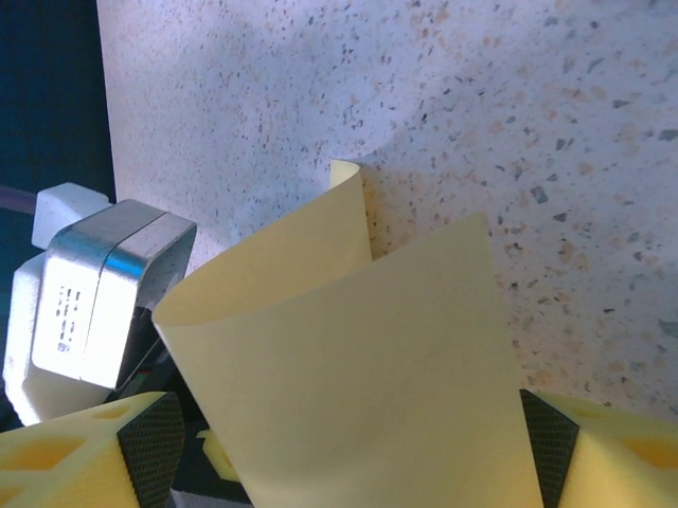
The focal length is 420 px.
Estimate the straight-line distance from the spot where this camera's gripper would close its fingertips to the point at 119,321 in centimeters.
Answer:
6.1

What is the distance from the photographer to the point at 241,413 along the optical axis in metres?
0.067

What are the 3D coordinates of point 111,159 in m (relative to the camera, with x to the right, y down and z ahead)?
(-0.331, -0.143, 0.595)

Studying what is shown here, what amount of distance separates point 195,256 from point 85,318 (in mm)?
237

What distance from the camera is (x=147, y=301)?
0.113m

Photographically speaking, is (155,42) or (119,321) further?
(155,42)

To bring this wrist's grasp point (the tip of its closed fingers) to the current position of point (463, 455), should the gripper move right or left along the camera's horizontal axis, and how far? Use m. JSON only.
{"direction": "right", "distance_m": 0.019}

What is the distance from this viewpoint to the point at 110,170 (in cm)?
59.9

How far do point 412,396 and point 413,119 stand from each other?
9.6 cm

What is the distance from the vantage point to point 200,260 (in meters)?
0.322

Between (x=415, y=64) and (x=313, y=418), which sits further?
(x=415, y=64)

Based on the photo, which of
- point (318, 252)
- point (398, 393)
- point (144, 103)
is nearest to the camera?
point (398, 393)

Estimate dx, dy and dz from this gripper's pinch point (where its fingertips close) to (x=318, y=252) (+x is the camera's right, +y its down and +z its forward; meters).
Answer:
(-0.008, -0.036, 0.034)

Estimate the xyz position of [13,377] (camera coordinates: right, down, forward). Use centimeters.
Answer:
(-8.7, 3.2, 10.9)

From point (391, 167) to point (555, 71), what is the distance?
59mm

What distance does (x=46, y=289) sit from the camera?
3.95 inches

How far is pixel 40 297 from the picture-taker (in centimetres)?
10.1

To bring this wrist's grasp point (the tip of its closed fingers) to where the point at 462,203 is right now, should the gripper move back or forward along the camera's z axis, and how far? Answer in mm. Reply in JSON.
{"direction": "forward", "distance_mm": 29}

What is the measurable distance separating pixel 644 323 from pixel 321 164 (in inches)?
4.99

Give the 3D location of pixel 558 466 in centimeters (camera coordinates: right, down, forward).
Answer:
(3.9, 3.7, 7.3)

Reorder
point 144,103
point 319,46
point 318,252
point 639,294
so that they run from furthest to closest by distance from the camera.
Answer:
1. point 144,103
2. point 319,46
3. point 318,252
4. point 639,294

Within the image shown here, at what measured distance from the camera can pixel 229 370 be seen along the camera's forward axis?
64 millimetres

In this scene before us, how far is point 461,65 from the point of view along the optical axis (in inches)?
4.57

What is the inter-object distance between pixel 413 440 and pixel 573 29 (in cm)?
9.4

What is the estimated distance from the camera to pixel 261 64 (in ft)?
0.680

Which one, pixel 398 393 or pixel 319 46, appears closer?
pixel 398 393

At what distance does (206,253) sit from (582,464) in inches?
11.18
